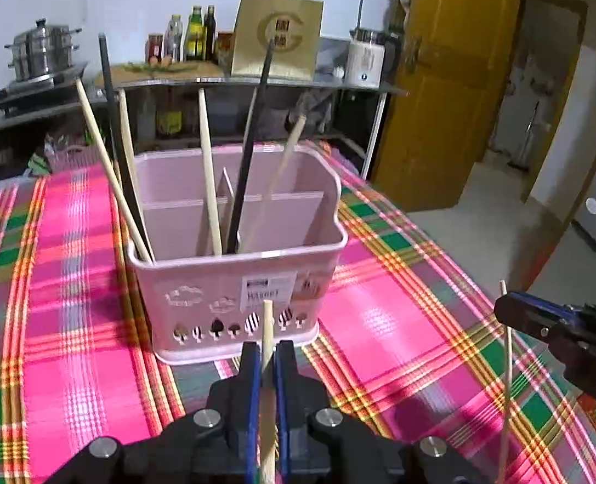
(1) Need to know the nearer one: the spot at pixel (222,101) or the spot at pixel (489,170). Use a full sentence.
Solution: When the spot at pixel (222,101) and the spot at pixel (489,170) are compared by distance to the camera, the closer is the spot at pixel (222,101).
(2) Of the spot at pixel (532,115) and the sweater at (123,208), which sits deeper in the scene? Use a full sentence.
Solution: I can't spot any sweater.
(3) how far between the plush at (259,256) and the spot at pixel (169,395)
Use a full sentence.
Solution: The camera can't see the plush from here.
(4) Is the pink holder at (237,271) less than 20 in out from the lens? Yes or no?
Solution: Yes.
